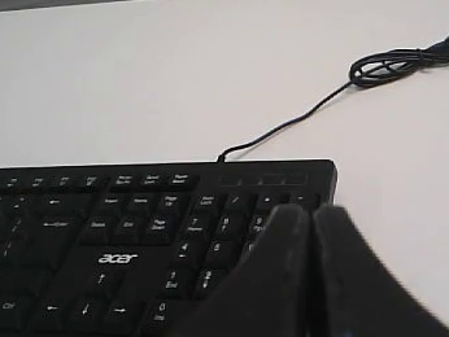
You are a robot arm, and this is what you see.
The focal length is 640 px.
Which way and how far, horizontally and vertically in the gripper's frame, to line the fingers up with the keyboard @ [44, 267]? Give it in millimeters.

left by 143 millimeters and down by 138 millimeters

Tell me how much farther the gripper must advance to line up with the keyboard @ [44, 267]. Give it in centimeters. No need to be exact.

21 centimeters

